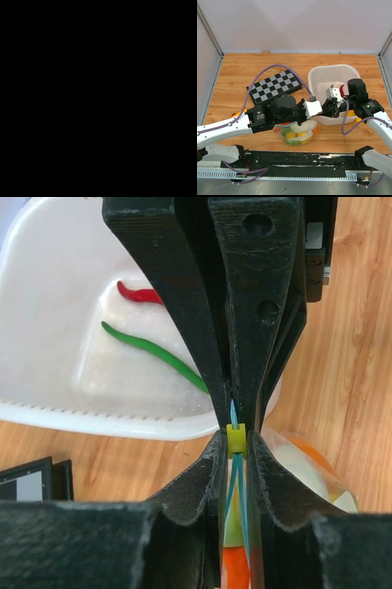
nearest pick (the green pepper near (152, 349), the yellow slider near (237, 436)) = The yellow slider
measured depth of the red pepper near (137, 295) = 52.0 cm
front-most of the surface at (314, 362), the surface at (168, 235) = The surface at (168, 235)
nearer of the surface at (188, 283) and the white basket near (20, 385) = The surface at (188, 283)
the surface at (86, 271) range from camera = 52.0 cm
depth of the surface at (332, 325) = 41.7 cm
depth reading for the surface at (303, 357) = 41.8 cm
